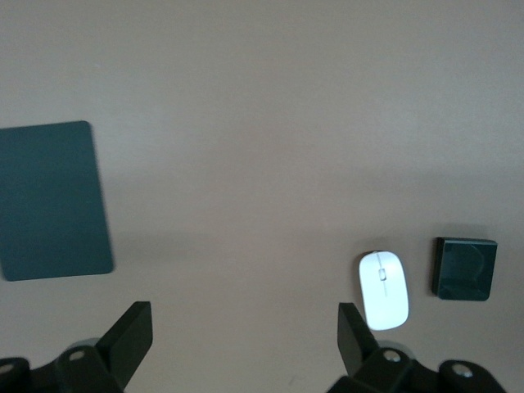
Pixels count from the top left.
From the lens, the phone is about 41.4 centimetres away.
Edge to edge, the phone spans 7.5 centimetres.
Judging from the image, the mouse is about 10.8 centimetres long.
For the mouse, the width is 5.9 centimetres.
